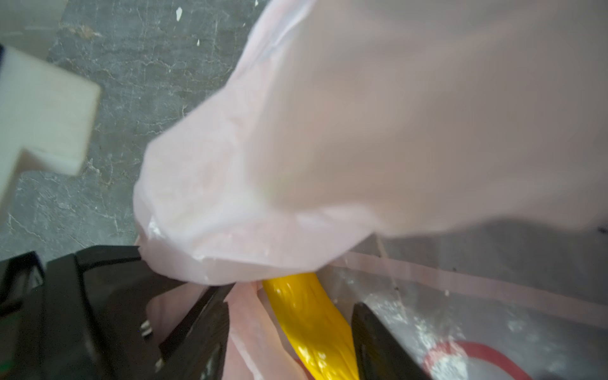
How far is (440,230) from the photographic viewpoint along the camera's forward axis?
11.5 cm

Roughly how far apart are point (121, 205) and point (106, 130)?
0.07m

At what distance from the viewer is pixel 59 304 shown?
7.5cm

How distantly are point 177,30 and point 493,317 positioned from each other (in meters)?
0.28

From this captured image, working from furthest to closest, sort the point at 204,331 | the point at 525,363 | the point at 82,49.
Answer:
the point at 82,49 > the point at 525,363 > the point at 204,331

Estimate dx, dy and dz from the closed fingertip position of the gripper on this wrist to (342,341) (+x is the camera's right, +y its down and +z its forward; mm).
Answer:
(29, 25, 19)

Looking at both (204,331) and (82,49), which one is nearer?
(204,331)

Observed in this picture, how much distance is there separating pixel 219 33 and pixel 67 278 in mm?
169

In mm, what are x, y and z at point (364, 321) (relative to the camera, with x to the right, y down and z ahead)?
(28, 46, 80)

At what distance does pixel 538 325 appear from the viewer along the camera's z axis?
0.10 m

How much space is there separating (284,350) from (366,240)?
0.08 m

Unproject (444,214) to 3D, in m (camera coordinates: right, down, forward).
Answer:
(0.083, 0.012, 0.114)

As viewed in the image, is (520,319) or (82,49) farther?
(82,49)

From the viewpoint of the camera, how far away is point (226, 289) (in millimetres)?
134

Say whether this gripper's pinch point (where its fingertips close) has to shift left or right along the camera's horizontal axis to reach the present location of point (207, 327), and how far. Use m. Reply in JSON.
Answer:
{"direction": "left", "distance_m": 0.028}

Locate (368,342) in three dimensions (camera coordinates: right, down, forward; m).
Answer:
(0.028, 0.051, 0.076)

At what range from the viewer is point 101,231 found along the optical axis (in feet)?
0.63

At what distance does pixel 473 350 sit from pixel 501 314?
2.2 centimetres

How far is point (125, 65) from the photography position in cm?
19.2

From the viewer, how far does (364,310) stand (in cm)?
8.4

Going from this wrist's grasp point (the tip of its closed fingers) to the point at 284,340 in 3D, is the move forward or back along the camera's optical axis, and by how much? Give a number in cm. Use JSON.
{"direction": "forward", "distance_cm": 4.0}

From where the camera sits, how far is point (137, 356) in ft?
0.28

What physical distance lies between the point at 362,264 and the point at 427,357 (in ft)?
0.18

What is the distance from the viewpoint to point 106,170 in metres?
0.19

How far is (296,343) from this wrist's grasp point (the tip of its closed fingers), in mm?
40

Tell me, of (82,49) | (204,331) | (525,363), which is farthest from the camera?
(82,49)

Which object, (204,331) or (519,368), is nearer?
(204,331)
